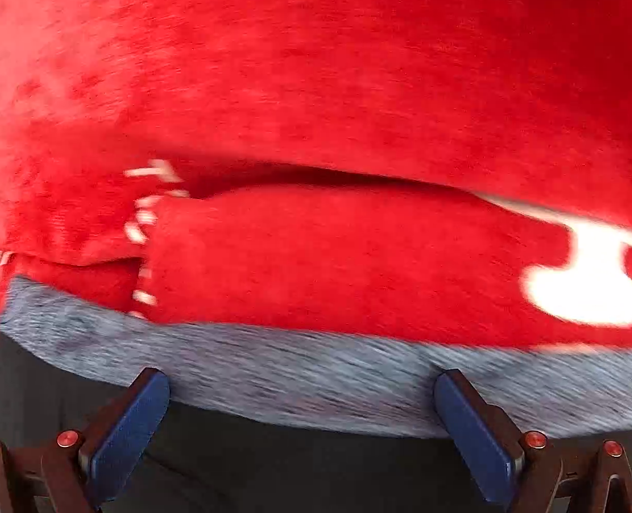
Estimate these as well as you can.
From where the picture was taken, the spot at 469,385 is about 8.4 centimeters away.
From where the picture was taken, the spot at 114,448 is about 5.9 centimeters away.
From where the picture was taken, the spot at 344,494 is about 8.1 centimeters away.
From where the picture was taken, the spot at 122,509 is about 6.9 centimeters away.
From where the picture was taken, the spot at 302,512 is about 7.7 centimeters away.
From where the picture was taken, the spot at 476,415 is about 7.2 centimeters away.
